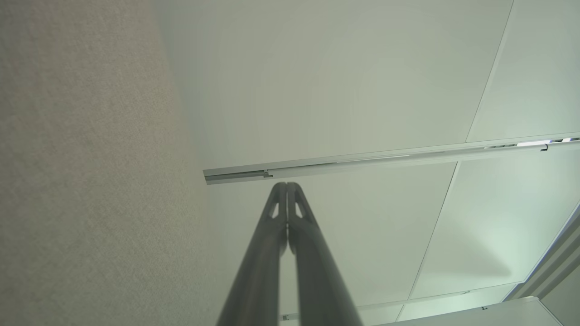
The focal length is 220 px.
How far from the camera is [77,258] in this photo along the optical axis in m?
0.15

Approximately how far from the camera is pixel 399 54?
2.156 feet

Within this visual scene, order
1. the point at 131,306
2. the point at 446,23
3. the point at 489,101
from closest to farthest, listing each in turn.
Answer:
the point at 131,306 → the point at 446,23 → the point at 489,101

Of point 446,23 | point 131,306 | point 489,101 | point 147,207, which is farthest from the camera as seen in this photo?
point 489,101

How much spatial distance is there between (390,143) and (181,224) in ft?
2.44

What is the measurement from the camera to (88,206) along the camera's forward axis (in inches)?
6.31

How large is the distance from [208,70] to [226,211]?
51.7 cm

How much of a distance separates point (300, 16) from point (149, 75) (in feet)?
1.57

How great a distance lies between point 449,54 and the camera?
0.67 meters

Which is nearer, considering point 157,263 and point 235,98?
point 157,263

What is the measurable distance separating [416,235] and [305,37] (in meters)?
1.00

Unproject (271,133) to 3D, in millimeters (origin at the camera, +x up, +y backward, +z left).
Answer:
(130, -740, 64)

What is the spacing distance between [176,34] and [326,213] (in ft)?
2.60

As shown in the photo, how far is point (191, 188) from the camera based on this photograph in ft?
1.16

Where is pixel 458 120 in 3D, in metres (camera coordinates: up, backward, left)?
(0.188, -0.784, -0.605)

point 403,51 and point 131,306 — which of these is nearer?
point 131,306

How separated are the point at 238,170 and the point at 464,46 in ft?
2.72

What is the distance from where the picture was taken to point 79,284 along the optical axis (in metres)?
0.15

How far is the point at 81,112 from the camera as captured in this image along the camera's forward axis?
0.16 m

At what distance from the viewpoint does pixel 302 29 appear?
602mm

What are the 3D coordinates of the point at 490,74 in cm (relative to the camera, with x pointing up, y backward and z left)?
(32.6, -71.0, -66.2)

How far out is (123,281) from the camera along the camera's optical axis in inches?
7.33
